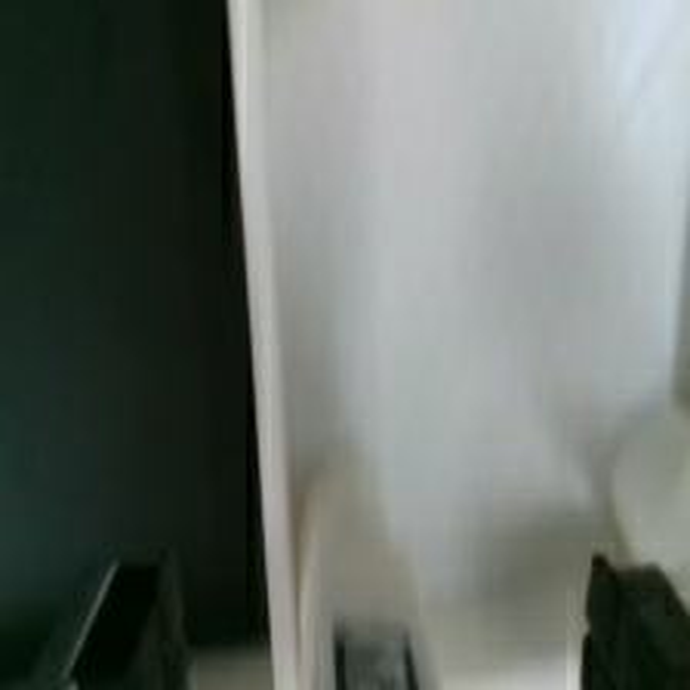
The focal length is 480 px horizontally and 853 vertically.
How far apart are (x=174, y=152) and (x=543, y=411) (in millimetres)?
129

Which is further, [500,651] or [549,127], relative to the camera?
[500,651]

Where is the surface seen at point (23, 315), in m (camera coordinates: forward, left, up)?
(0.150, 0.101, 0.004)

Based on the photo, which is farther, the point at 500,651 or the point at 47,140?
the point at 500,651

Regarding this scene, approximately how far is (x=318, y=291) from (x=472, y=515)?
72 mm

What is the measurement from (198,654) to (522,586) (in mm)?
118

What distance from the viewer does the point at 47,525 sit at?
0.163 meters

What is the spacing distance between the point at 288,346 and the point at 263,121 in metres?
0.040

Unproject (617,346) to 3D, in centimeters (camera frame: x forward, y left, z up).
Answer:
(16.6, -9.1, -0.1)

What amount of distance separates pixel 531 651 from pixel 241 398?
0.392ft

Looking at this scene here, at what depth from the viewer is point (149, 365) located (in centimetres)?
15.6

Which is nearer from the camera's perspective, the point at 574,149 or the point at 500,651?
the point at 574,149

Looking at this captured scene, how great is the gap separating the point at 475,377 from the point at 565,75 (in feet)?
0.194

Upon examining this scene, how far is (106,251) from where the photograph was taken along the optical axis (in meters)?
0.149

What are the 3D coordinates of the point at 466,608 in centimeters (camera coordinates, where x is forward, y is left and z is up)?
(17.9, -4.3, -5.5)

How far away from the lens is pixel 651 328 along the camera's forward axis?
0.166 m

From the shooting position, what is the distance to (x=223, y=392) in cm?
15.9

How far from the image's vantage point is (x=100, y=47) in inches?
5.45

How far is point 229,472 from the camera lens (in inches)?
6.47

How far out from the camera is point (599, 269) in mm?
160

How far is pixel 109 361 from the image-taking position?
0.508 feet
